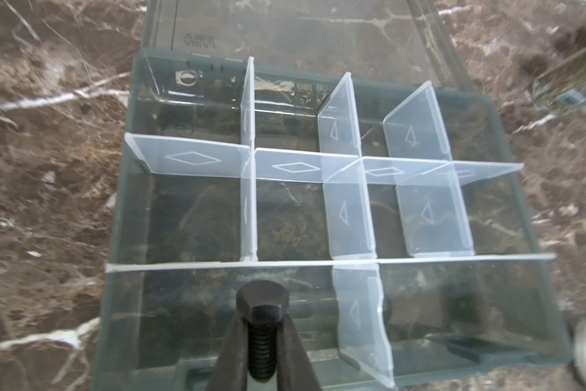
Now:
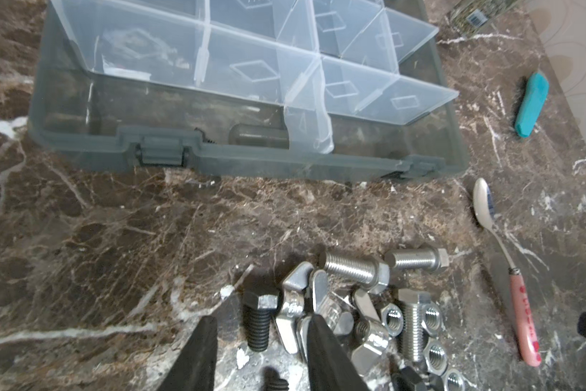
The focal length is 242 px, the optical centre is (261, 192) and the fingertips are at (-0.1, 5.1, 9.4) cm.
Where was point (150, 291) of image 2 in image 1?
out of view
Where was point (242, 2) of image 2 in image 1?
[288, 170]
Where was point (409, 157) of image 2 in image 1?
[488, 359]
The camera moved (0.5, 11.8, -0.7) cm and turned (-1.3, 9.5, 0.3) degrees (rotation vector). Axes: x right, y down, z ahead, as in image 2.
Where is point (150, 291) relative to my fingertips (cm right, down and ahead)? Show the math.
In image 1: out of view, so can't triangulate
Depth by eye ≈ 14.6 cm
Right of the camera ≈ -6.7 cm
Down from the camera ≈ 5.6 cm
Offset = (right, down, depth) − fingertips = (-6.7, 5.6, 14.6) − (-0.1, 5.1, 9.4) = (-6.6, 0.5, 5.2) cm
Between the fingers? no
